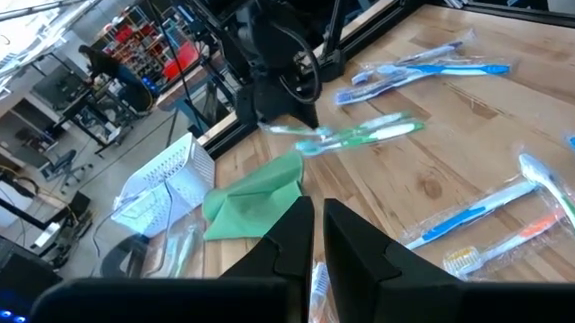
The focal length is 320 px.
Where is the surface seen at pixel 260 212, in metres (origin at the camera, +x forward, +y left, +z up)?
(0.465, 0.039, -0.073)

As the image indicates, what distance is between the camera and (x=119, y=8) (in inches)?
196.06

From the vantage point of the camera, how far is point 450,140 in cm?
36.9

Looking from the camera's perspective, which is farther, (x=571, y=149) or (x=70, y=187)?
(x=70, y=187)

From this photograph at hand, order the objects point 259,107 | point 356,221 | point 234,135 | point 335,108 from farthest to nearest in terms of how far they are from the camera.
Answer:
point 234,135
point 335,108
point 259,107
point 356,221

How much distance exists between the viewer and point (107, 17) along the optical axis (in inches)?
194.75

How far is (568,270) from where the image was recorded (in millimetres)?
223

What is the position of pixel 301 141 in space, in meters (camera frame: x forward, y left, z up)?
(0.562, -0.024, 0.035)

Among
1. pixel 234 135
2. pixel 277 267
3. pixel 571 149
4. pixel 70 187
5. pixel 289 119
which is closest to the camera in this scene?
pixel 277 267

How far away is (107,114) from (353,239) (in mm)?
6121

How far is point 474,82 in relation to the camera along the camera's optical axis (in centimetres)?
41.0

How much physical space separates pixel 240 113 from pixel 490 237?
37.6 cm

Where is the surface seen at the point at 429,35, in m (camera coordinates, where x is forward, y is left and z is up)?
(0.555, -0.246, 0.218)

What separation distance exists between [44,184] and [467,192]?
5975 millimetres

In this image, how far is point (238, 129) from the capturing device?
72.4 centimetres

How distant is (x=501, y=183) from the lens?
0.297m

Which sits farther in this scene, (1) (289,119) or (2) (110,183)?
(2) (110,183)

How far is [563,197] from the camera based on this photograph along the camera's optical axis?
9.76 inches

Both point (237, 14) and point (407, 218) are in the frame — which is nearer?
point (407, 218)

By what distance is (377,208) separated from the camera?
14.38 inches

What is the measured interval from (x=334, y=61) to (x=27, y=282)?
357.2 centimetres

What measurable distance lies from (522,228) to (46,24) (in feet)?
19.769

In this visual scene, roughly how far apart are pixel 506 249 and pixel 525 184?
64 millimetres
